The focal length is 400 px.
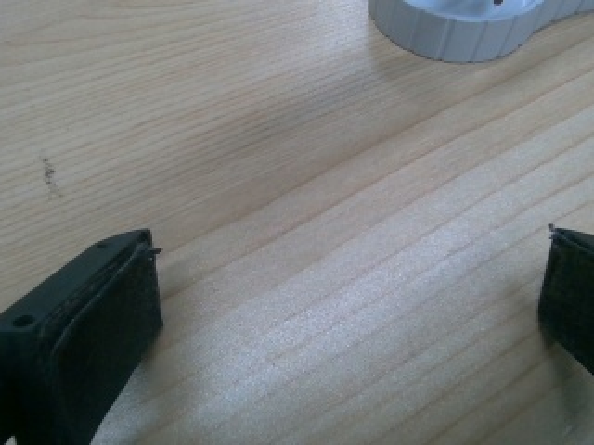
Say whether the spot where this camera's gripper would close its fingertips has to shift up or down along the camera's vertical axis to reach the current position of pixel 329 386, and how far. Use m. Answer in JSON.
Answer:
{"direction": "down", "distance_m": 0.029}

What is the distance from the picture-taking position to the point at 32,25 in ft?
0.48

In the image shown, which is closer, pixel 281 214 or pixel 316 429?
pixel 316 429

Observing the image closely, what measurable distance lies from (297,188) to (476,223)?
4.9 cm

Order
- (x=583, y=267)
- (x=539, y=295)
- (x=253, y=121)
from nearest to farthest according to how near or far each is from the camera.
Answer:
(x=583, y=267), (x=539, y=295), (x=253, y=121)

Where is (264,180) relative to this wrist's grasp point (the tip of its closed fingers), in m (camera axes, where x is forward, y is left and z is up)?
(0.001, 0.021, 0.019)

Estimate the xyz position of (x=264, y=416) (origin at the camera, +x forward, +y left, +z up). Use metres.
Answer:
(0.086, 0.007, -0.042)

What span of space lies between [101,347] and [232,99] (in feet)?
0.28

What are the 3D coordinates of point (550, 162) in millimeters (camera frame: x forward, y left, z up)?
(114, -73, 17)

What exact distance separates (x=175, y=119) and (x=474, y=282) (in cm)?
9.8

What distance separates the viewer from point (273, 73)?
0.437 feet

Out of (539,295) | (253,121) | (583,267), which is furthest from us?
(253,121)

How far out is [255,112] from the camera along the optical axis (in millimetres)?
126

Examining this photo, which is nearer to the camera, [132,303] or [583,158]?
[132,303]

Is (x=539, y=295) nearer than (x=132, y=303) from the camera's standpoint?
No

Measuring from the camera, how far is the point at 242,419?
0.283 ft

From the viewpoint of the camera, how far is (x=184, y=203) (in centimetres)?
11.2

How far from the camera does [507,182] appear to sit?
111 millimetres

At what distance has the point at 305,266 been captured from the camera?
0.10 m

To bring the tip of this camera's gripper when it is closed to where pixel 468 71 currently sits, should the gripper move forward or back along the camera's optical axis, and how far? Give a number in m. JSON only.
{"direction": "forward", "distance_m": 0.018}

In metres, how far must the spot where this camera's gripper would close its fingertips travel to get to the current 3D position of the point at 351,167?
0.02

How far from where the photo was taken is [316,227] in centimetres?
10.7

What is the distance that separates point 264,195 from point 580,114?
0.10 m

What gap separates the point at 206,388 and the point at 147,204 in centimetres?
5.2

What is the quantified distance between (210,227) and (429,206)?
5.9 centimetres

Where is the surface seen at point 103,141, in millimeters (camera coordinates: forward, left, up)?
(122, 58, 24)

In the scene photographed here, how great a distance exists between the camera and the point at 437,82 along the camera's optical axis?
0.424 feet
